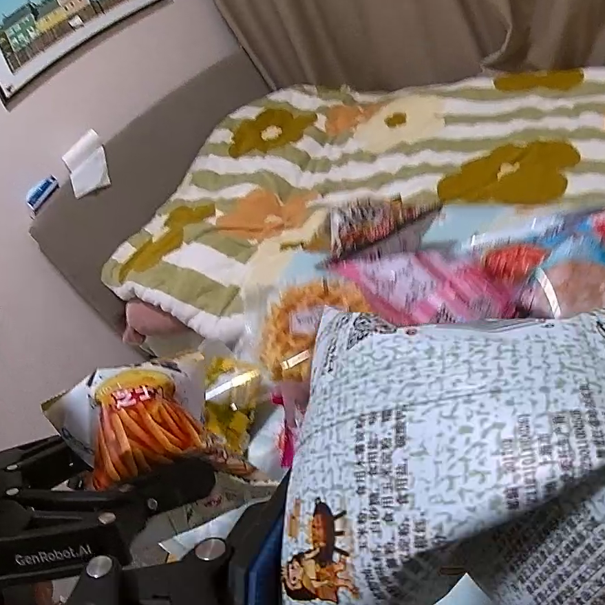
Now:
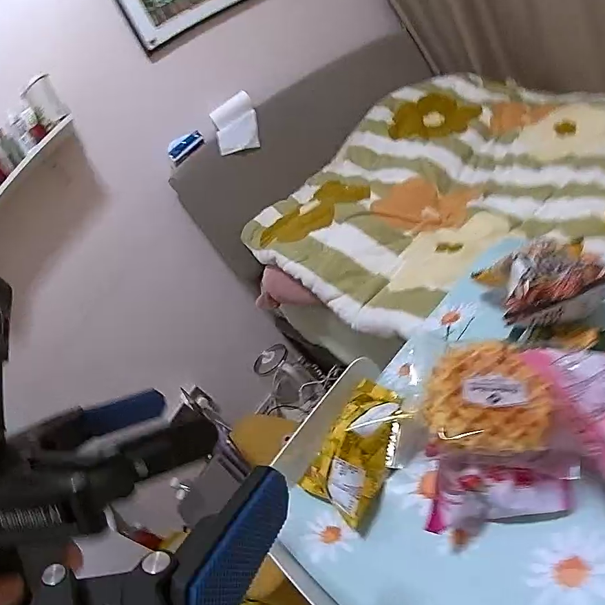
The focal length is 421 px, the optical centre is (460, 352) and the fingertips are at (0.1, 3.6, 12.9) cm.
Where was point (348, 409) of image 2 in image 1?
[204, 387]
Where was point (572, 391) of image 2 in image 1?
[381, 293]
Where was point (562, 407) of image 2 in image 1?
[375, 309]
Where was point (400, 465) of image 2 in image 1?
[258, 426]
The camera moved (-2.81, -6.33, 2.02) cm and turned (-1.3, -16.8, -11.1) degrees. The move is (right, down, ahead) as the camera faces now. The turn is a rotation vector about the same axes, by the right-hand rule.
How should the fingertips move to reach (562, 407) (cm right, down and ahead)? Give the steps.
In image 1: (375, 309)
Lens distortion: small
With the camera's turn undone = (375, 309) rotated by (1.3, 16.8, 11.1) degrees = (510, 296)
Parallax in y = 296 - 407 = -111 px
Pixels from centre = 296 - 352 = -56 px
Depth = (focal length * move down - pixels from centre * move ahead) / parallax = (421 * (-6.33) - (-56) * 2.02) / (-111) = (-2664.93 - (-113.12)) / (-111) = -2551.81 / (-111) = 23.0 cm
Right of the camera: about 5.7 cm
Down from the camera: about 3.1 cm
From the fingertips = (right, down, depth) - fingertips = (5.7, 3.1, 23.0) - (0.1, 3.6, 12.9) = (5.6, -0.5, 10.1) cm
If I closed now, would that point be between the fingertips? no
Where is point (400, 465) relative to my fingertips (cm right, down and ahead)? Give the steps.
In image 1: (258, 426)
Lens distortion: large, but it mostly cancels out here
With the camera's turn undone = (258, 426) rotated by (1.3, 16.8, 11.1) degrees = (386, 385)
Parallax in y = 385 - 465 = -80 px
Pixels from centre = 385 - 352 = 33 px
Depth = (focal length * move down - pixels from centre * move ahead) / parallax = (421 * (-6.33) - 33 * 2.02) / (-80) = (-2664.93 - 66.66) / (-80) = -2731.59 / (-80) = 34.1 cm
Right of the camera: about -5.0 cm
Down from the camera: about 9.5 cm
From the fingertips = (right, down, depth) - fingertips = (-5.0, 9.5, 34.1) - (0.1, 3.6, 12.9) = (-5.1, 5.9, 21.2) cm
If I closed now, would that point be between the fingertips? no
